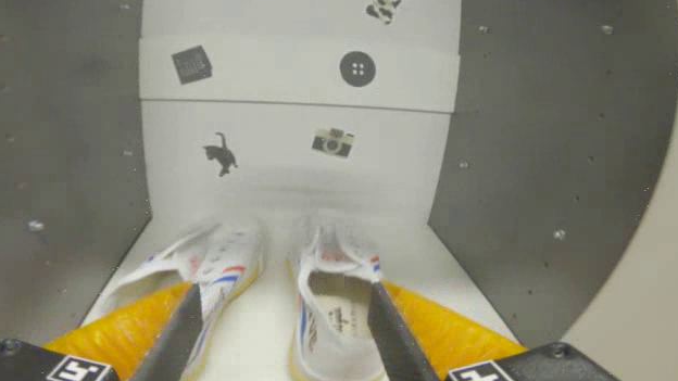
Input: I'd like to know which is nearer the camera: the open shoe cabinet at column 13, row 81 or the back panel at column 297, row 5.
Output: open shoe cabinet
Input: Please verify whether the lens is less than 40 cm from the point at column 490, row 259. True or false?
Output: true
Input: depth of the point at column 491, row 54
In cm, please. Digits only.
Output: 29.8
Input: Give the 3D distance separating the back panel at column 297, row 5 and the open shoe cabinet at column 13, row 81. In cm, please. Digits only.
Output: 27.3
